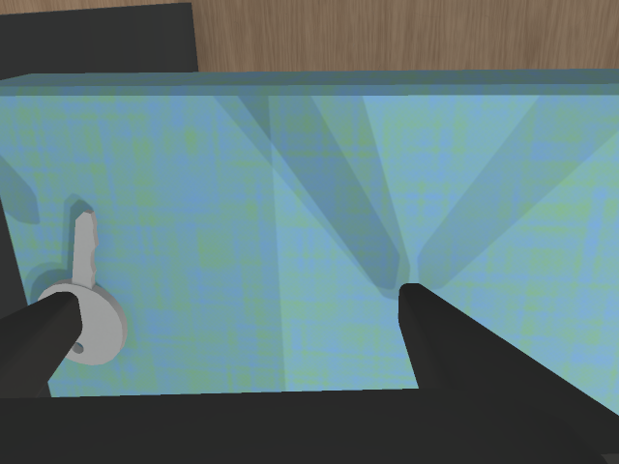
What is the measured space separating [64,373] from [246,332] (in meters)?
0.062

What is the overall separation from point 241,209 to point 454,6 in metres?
0.671

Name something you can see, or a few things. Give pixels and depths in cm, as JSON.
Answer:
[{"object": "key", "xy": [93, 301], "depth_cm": 15.8}]

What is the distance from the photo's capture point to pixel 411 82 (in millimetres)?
128

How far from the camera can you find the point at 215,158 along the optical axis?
13.8cm

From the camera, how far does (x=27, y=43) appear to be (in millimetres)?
457

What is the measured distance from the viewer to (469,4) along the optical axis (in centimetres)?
71.6

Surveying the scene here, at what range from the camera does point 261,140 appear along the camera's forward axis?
5.29 inches

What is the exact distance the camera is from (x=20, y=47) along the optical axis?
449 mm

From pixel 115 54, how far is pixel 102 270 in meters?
0.494

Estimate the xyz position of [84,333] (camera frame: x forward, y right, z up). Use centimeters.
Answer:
(16.3, -6.4, -2.9)

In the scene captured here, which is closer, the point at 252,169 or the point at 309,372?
the point at 252,169

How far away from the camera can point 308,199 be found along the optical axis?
0.453 ft

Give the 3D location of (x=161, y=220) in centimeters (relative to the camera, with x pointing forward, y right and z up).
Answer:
(14.8, -3.8, 0.3)

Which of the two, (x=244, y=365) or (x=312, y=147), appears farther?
(x=244, y=365)

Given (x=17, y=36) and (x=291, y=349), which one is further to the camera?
(x=17, y=36)

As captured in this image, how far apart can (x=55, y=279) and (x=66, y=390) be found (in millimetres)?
39

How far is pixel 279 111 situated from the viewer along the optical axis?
131 millimetres
